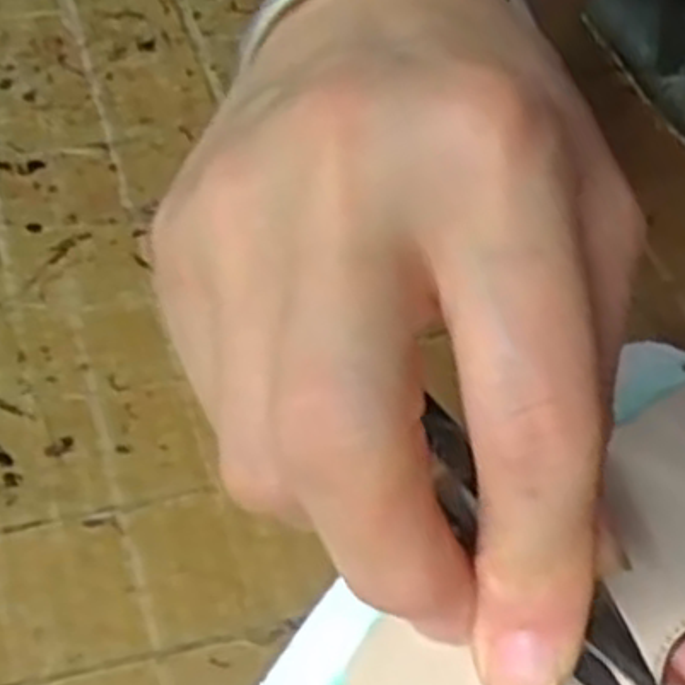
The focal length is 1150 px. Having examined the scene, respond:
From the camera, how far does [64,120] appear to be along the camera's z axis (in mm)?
376

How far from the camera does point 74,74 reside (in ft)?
1.297

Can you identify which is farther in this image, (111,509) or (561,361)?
(111,509)

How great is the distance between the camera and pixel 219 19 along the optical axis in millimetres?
415

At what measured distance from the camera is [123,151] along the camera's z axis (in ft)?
1.209

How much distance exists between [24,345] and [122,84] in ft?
0.386

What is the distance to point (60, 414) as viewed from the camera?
0.975 feet

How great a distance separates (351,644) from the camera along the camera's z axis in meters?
0.181

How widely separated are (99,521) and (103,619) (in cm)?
2.7

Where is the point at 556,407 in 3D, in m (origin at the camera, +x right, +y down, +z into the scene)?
(0.029, 0.009, 0.154)

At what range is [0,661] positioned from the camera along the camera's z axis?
0.819 ft

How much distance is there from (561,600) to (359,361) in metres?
0.049

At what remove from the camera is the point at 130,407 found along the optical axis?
0.982 feet

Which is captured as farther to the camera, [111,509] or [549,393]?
[111,509]

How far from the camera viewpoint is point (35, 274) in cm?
33.1

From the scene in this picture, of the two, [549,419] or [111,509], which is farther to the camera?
[111,509]

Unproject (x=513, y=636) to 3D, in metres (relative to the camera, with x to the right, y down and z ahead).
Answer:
(0.025, 0.044, 0.167)

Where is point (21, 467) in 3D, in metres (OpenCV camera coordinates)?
(-0.080, 0.031, 0.286)

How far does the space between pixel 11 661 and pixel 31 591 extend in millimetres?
18

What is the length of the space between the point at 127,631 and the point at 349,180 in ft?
0.450

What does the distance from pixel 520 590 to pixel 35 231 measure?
22.4 cm
